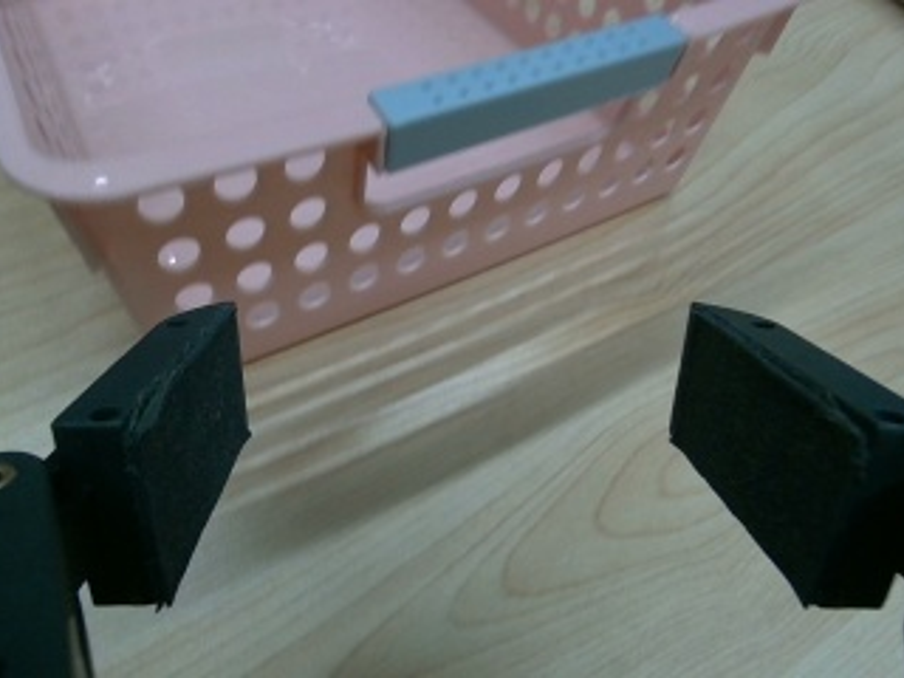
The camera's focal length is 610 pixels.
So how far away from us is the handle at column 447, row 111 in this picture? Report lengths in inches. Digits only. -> 4.7
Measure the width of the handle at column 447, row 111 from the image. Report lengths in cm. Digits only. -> 1.5
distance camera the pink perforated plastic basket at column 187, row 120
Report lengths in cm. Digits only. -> 24.2
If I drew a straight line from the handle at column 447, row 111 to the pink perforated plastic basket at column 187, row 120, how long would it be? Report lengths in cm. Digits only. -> 16.0
